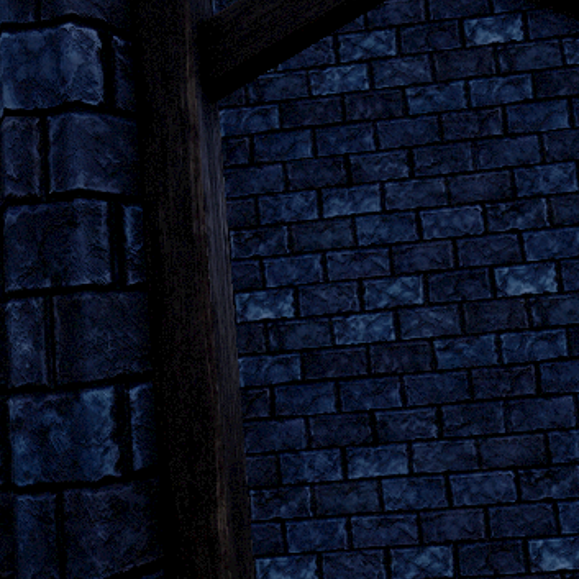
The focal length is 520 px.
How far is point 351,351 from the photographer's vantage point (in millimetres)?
2993

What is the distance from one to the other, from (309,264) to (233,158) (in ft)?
2.61

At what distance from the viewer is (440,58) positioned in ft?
10.1

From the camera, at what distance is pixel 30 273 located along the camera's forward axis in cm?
109

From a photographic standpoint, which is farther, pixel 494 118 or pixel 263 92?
pixel 263 92

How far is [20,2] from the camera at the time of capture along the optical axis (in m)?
1.15

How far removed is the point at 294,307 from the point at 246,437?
0.79 m

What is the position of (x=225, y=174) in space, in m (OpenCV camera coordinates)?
(-0.37, -0.69, 3.20)

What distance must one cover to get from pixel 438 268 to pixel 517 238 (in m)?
0.48

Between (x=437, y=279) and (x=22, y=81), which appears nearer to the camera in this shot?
(x=22, y=81)

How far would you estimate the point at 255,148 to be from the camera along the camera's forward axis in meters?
3.18

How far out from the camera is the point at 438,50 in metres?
3.08

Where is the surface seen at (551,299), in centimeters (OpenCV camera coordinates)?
(149, 5, 286)

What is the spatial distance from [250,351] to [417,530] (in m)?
1.37

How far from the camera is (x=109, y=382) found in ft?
3.48

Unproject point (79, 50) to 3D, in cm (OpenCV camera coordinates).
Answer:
(-43, -49, 112)

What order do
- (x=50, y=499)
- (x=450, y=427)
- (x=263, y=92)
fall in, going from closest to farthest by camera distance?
1. (x=50, y=499)
2. (x=450, y=427)
3. (x=263, y=92)

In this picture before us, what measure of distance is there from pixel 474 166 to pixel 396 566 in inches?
90.7

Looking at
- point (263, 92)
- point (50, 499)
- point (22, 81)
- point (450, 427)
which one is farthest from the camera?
point (263, 92)

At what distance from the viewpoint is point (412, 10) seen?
313cm

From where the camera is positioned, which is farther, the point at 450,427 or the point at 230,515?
the point at 450,427

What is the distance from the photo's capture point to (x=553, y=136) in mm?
2942

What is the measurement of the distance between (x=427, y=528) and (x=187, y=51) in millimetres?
2683
